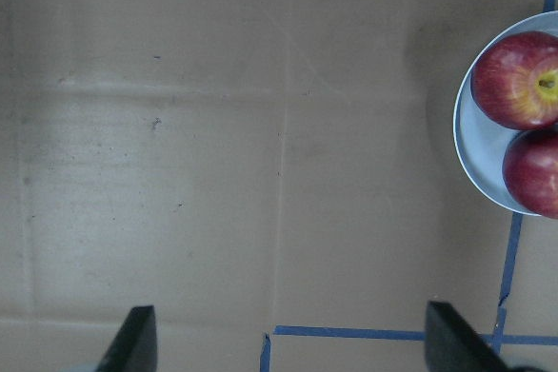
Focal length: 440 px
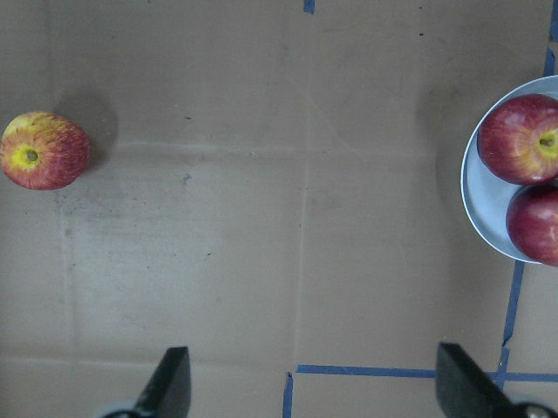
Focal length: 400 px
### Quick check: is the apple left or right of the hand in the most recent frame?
left

